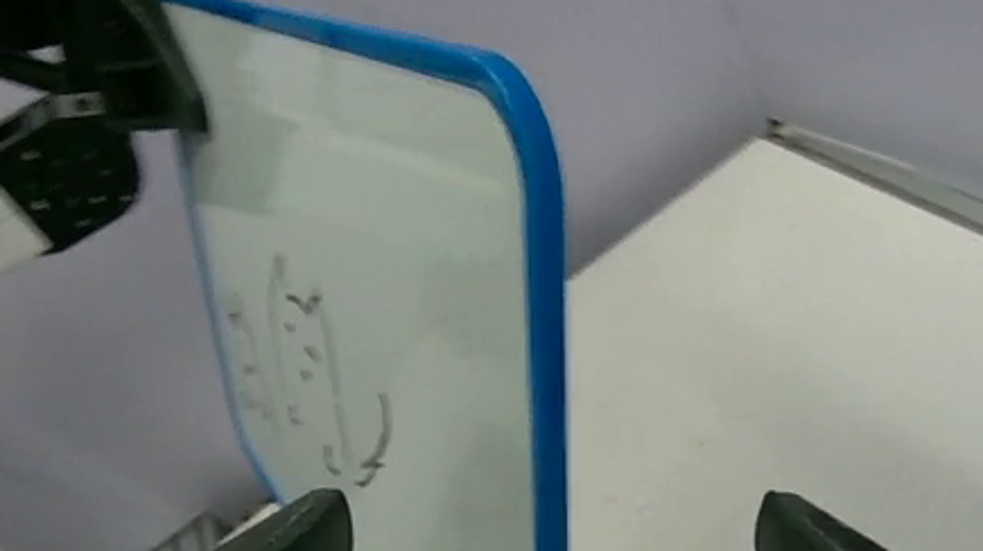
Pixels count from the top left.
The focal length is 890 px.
Projected onto the approach axis, the distance from the fingertips to the board at (376, 344) comes to 2.6 inches.
To center on the board at (376, 344), the arm must translate left.
